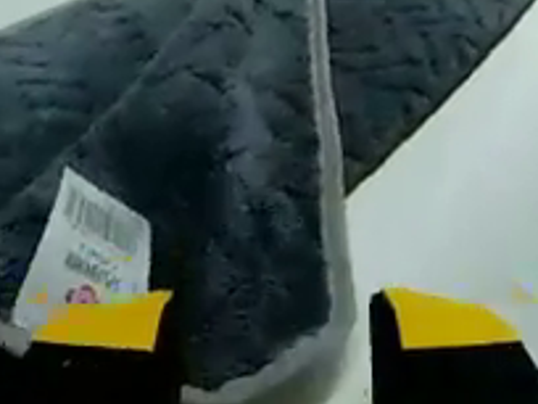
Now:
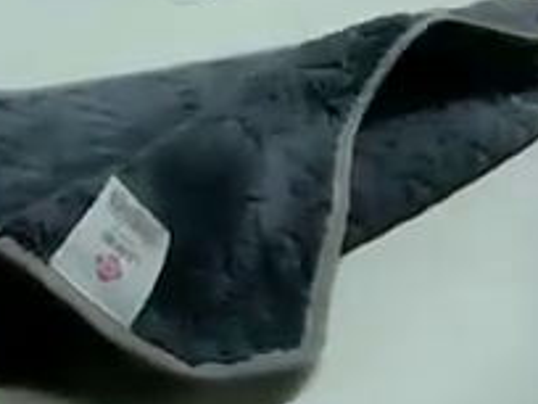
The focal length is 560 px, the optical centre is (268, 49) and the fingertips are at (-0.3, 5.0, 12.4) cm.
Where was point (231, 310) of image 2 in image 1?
[240, 302]
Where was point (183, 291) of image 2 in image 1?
[179, 296]
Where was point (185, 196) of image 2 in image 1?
[153, 176]
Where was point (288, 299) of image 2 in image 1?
[301, 268]
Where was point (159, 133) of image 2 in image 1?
[105, 95]
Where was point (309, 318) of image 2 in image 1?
[331, 283]
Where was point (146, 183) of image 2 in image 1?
[104, 169]
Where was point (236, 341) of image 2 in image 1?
[254, 341]
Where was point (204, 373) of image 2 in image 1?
[228, 395]
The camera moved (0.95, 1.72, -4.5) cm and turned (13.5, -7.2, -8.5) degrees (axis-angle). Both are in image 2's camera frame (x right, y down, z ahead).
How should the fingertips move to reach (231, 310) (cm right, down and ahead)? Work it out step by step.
Same point in image 1: (240, 302)
Lens distortion: noticeable, but triangulation still works here
Without the rotation = (240, 302) rotated by (-13.5, 7.2, 8.5) degrees = (258, 479)
Shift in y = 479 - 310 = 169 px
Pixels from centre = 479 - 49 = 430 px
Depth = (focal length · move down - pixels from centre · move ahead) / shift = (560 · 1.72 - 430 · (-4.5)) / 169 = (963.2 - (-1935)) / 169 = 2898.2 / 169 = 17.1 cm
Right of the camera ≈ -1.2 cm
Down from the camera ≈ 8.6 cm
Offset = (right, down, depth) - fingertips = (-1.2, 8.6, 17.1) - (-0.3, 5.0, 12.4) = (-0.9, 3.6, 4.7) cm
Would the fingertips close on that exact spot? no
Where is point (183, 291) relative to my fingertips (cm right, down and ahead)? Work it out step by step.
Same point in image 1: (179, 296)
Lens distortion: noticeable, but triangulation still works here
Without the rotation = (179, 296) rotated by (-13.5, 7.2, 8.5) degrees = (192, 455)
Shift in y = 455 - 291 = 164 px
Pixels from centre = 455 - 49 = 406 px
Depth = (focal length · move down - pixels from centre · move ahead) / shift = (560 · 1.72 - 406 · (-4.5)) / 164 = (963.2 - (-1827)) / 164 = 2790.2 / 164 = 17.0 cm
Right of the camera ≈ -2.8 cm
Down from the camera ≈ 7.9 cm
Offset = (right, down, depth) - fingertips = (-2.8, 7.9, 17.0) - (-0.3, 5.0, 12.4) = (-2.5, 2.9, 4.6) cm
Would the fingertips close on that exact spot? no
